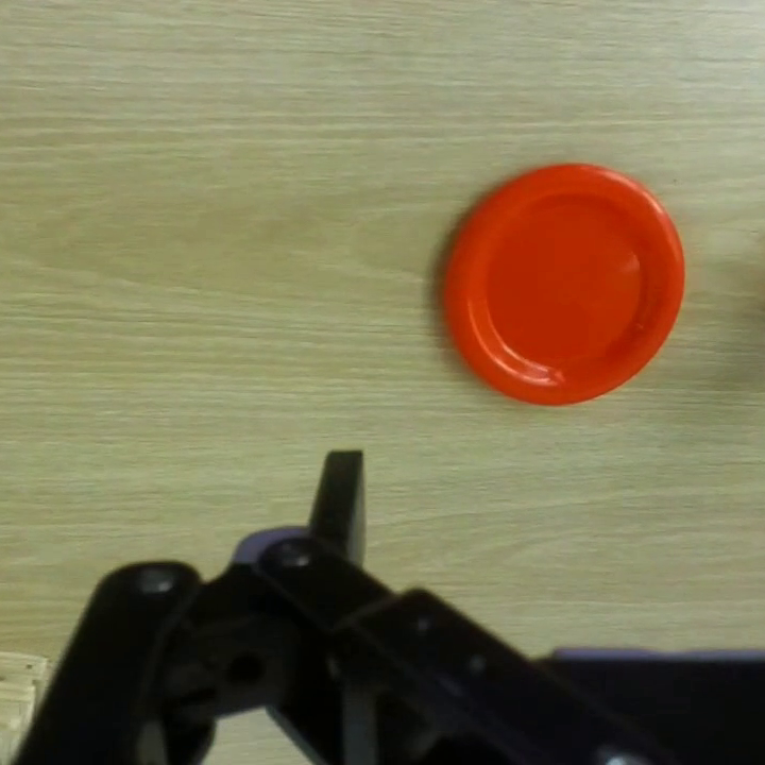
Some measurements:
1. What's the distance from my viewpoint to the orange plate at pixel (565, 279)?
43.8 cm
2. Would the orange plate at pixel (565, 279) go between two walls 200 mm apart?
Yes
